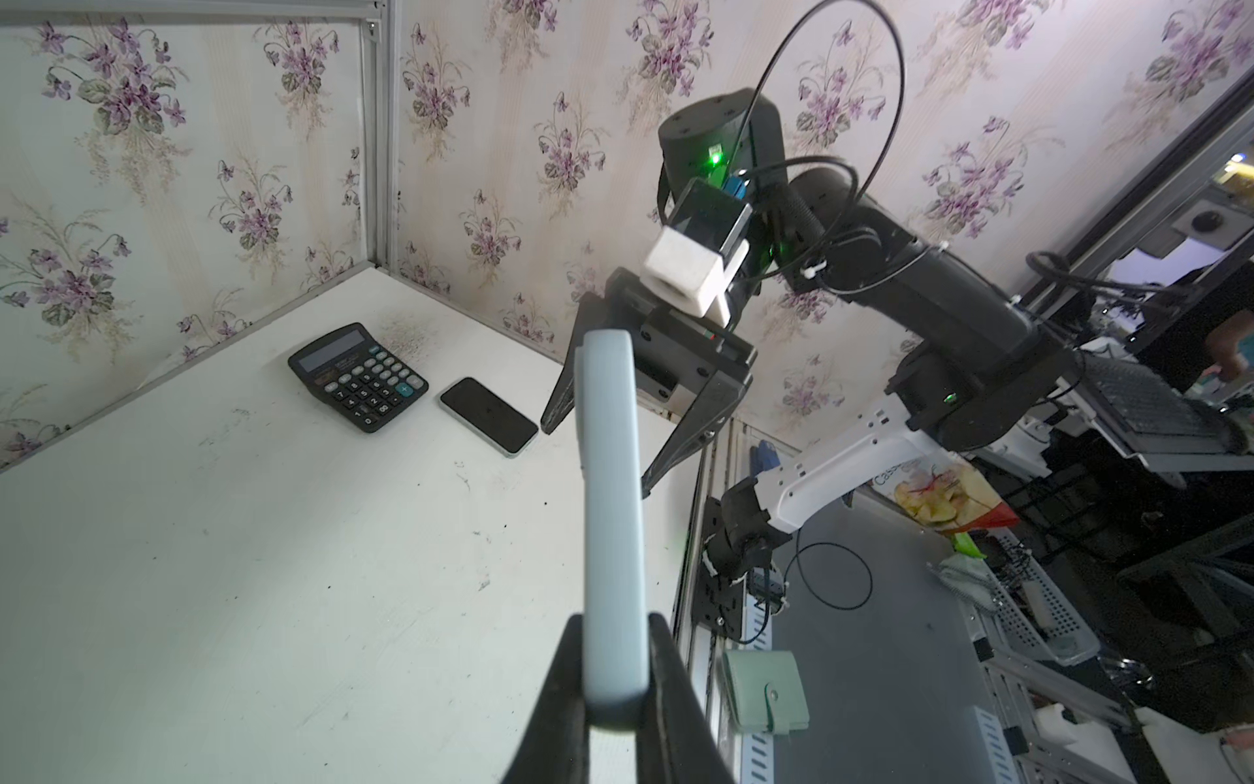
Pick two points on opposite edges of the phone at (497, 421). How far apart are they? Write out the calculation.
True span: about 14.9 cm
Edge pixels: (451, 386), (527, 444)
Apparent span = sqrt((527 - 451)^2 + (444 - 386)^2) = 96 px
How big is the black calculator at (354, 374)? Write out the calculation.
True span: about 15.0 cm
Edge pixels: (315, 340), (399, 413)
Apparent span = sqrt((399 - 315)^2 + (413 - 340)^2) = 111 px
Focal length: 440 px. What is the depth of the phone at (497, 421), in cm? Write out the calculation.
Depth = focal length * true span / apparent span = 440 * 14.9 / 96 = 68.3 cm
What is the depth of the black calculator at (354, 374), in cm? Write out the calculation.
Depth = focal length * true span / apparent span = 440 * 15.0 / 111 = 59.5 cm
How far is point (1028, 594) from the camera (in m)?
1.233
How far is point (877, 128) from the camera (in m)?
0.597
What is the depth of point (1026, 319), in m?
0.351
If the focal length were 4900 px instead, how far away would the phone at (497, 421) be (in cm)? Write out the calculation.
Depth = focal length * true span / apparent span = 4900 * 14.9 / 96 = 760.5 cm
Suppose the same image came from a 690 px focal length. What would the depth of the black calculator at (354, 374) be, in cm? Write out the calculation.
Depth = focal length * true span / apparent span = 690 * 15.0 / 111 = 93.2 cm
